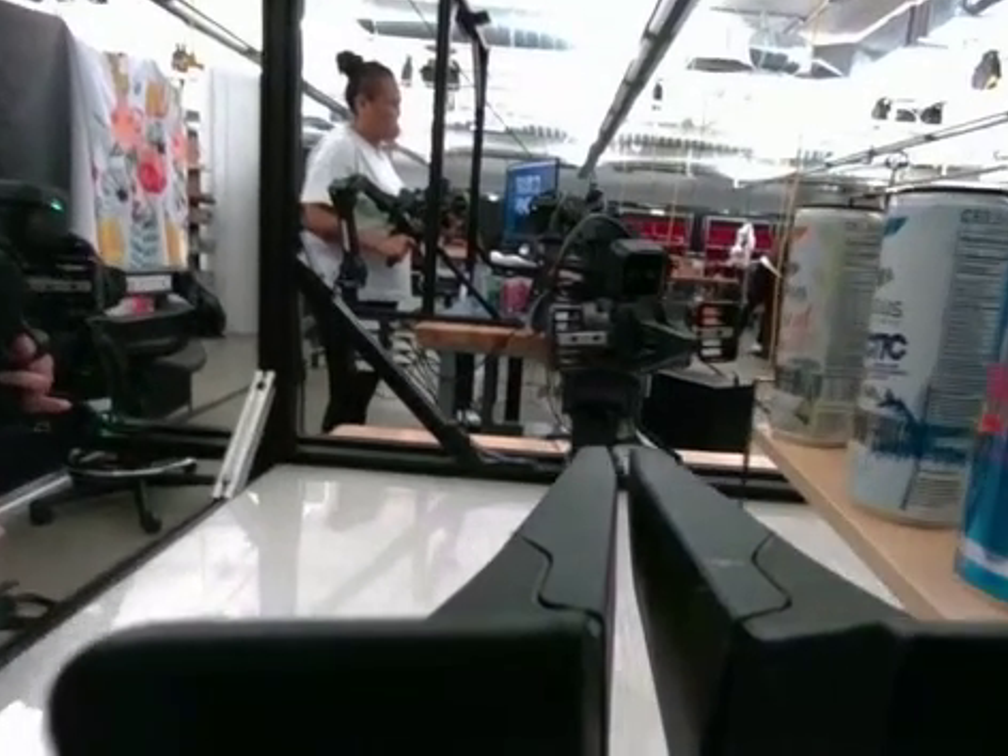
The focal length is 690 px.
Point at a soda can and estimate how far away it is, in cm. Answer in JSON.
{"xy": [951, 229], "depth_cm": 31.4}
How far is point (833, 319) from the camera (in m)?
0.44
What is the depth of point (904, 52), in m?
4.63
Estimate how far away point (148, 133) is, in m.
3.02
